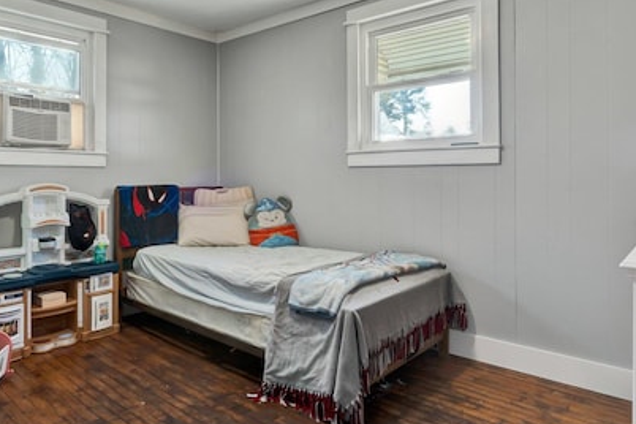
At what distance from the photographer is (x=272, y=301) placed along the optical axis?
2.64 meters

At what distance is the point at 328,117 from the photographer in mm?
3805

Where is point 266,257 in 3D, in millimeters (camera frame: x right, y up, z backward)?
(-375, -311, -3295)

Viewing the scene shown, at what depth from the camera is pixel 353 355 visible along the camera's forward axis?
88.2 inches

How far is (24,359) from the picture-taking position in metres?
2.84

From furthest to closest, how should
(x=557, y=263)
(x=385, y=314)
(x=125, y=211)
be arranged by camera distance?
(x=125, y=211) > (x=557, y=263) > (x=385, y=314)

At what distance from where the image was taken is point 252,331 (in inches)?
107

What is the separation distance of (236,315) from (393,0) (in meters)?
2.41

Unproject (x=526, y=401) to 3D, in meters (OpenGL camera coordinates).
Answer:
(1.05, -0.97, -2.71)

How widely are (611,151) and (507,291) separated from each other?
98 centimetres

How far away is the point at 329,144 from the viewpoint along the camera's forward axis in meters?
3.80

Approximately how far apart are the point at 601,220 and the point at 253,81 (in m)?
2.86

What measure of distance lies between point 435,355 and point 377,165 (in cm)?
134

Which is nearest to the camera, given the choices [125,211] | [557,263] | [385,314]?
[385,314]

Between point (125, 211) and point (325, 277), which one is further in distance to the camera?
point (125, 211)

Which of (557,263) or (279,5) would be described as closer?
(557,263)

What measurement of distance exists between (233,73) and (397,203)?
2115 mm

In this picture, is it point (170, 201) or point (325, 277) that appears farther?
point (170, 201)

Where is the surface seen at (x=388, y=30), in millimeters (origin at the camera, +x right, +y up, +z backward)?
(502, 1339, -3470)

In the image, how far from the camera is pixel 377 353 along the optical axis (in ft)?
7.91

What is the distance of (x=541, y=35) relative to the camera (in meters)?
2.89

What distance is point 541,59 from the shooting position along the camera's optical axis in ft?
9.53

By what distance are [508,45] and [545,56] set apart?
22cm
